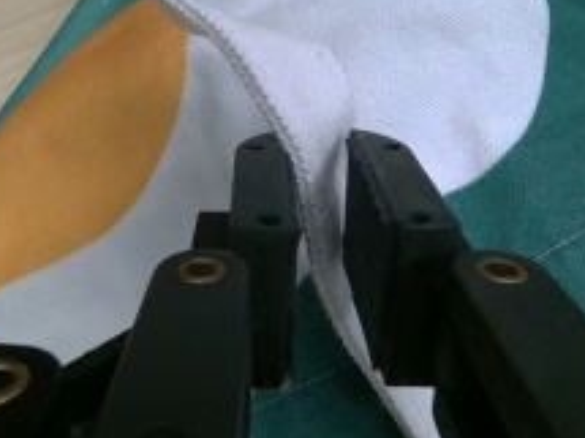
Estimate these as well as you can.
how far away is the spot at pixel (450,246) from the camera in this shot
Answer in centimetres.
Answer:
8 centimetres
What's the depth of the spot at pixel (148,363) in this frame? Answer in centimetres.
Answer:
6 centimetres
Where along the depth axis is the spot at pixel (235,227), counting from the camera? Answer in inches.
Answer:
3 inches
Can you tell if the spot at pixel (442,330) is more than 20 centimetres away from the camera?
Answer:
no
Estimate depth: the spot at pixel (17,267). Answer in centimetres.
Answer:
17 centimetres
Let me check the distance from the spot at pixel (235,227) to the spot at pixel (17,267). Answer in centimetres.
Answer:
11 centimetres
